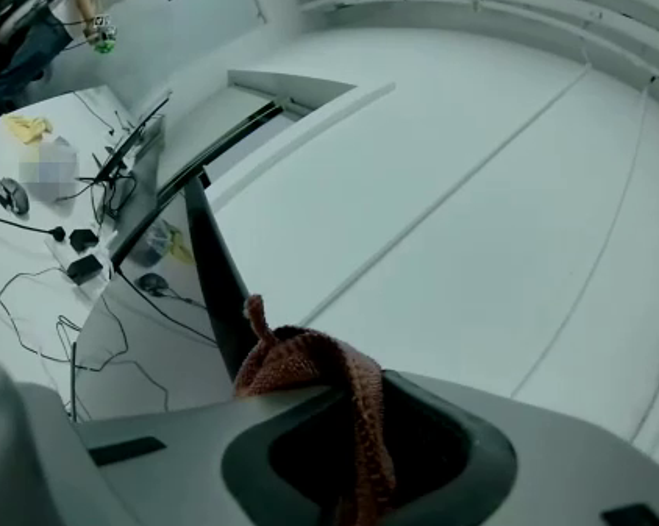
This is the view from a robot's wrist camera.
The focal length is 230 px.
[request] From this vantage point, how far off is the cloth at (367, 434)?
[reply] 9.2 cm.
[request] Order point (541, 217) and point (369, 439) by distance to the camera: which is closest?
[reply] Point (369, 439).
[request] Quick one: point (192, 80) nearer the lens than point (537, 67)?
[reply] No.
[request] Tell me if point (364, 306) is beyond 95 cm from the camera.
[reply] No.
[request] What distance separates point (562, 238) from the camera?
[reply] 29.6 cm.
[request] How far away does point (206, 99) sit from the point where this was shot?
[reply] 212.8 cm.
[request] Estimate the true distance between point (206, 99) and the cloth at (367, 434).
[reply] 301.8 cm.
